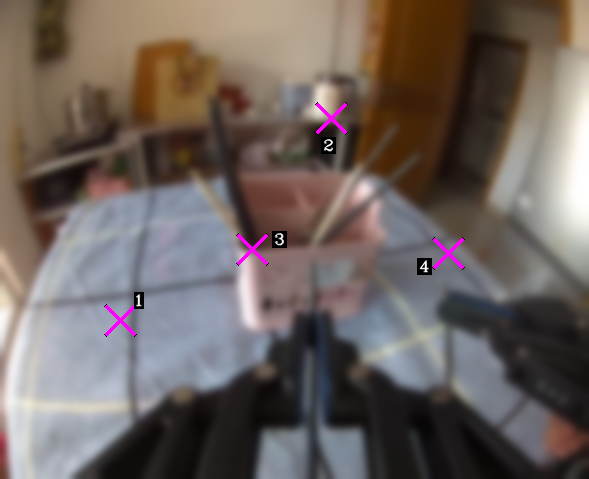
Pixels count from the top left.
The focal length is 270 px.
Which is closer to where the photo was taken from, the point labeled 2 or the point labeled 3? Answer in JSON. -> {"value": "point labeled 3"}
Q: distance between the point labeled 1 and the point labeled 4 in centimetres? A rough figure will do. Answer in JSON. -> {"value_cm": 52}
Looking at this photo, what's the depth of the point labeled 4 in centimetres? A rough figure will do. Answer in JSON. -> {"value_cm": 42}
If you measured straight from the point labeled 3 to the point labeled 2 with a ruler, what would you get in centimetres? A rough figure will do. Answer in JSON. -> {"value_cm": 116}
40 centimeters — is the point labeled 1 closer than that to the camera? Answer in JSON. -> {"value": true}
